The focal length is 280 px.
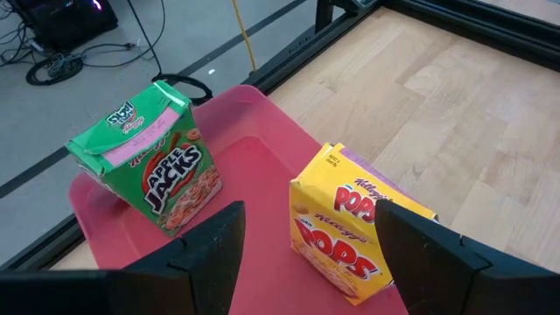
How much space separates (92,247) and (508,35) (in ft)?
1.800

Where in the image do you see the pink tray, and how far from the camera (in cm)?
[246, 166], 30.7 cm

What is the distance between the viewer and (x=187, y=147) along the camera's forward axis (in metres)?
0.220

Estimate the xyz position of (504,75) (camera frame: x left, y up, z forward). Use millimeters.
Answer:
(-297, 114, 375)

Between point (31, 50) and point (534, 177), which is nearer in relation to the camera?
point (534, 177)

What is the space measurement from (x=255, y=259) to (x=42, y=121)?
1.834 m

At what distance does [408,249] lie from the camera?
0.082m

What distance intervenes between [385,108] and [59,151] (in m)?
1.634

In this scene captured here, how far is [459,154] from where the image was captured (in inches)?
12.21

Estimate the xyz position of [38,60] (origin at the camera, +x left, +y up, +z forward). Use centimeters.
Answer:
(157.5, 64.5, 181.1)

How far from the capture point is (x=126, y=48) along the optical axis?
73.35 inches

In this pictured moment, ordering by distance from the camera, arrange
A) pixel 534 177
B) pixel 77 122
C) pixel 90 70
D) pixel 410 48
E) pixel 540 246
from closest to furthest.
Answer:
1. pixel 540 246
2. pixel 534 177
3. pixel 410 48
4. pixel 77 122
5. pixel 90 70

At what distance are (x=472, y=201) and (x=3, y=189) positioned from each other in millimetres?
1796

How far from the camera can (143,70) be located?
1731mm

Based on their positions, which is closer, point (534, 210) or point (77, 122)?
point (534, 210)

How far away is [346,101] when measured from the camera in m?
0.358

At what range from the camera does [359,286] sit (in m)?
0.191

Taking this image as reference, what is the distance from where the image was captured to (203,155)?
23.7cm
